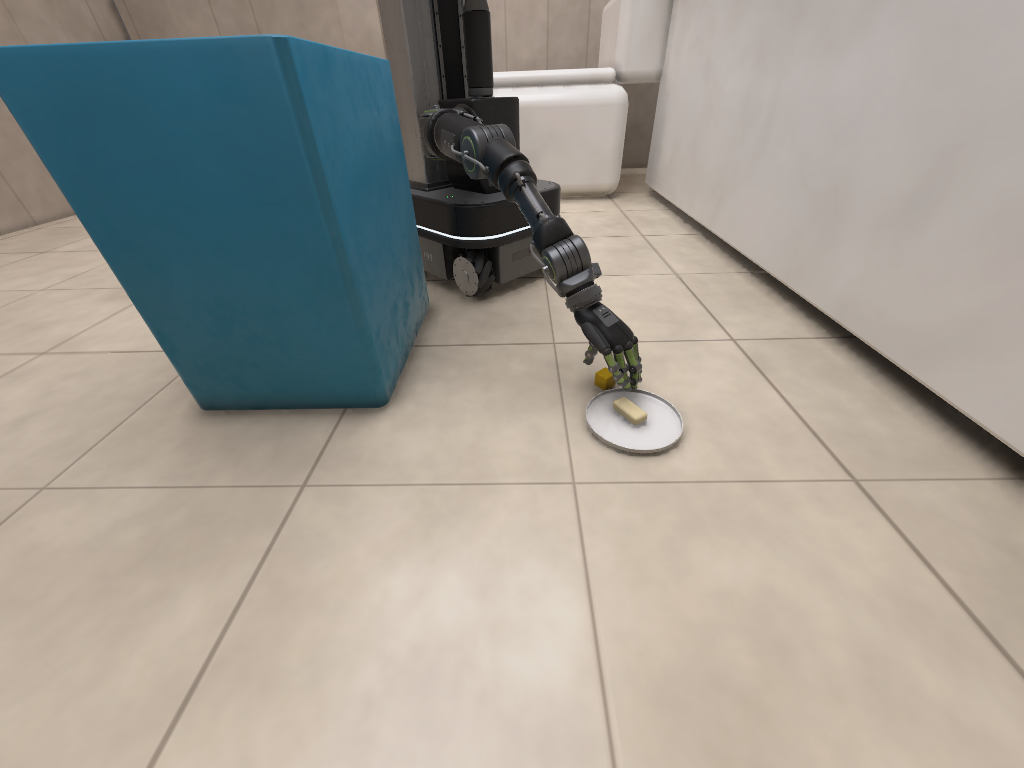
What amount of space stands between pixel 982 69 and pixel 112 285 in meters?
2.095

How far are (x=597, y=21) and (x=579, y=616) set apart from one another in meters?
3.133

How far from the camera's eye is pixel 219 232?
547mm

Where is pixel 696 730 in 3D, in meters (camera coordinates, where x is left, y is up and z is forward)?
(-0.164, -0.307, 0.353)

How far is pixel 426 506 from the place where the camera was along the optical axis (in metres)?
0.555

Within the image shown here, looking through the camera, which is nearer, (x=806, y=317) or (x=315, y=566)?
(x=315, y=566)

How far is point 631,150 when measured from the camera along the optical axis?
2.768 metres

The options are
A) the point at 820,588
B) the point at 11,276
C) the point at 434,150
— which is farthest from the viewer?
the point at 11,276

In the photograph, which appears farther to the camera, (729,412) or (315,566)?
(729,412)

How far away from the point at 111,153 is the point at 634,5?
2.086 m

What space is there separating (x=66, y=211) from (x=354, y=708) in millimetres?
3072

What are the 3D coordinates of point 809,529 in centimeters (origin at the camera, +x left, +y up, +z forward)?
(-38.0, -18.6, 50.8)

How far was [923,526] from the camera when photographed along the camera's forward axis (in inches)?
19.94

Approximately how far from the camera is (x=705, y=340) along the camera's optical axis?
0.892 meters

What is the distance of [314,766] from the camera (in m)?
0.342

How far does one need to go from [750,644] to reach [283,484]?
625 millimetres

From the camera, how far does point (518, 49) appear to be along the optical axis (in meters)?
2.458

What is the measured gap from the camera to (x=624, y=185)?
92.08 inches

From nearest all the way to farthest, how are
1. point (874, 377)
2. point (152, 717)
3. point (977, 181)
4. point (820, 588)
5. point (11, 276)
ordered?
point (152, 717) → point (820, 588) → point (977, 181) → point (874, 377) → point (11, 276)

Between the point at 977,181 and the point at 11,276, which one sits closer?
the point at 977,181

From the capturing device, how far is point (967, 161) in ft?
1.957

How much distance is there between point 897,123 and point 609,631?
0.970m

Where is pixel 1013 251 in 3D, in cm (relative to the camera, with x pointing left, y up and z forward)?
(-68.3, 18.1, 54.3)
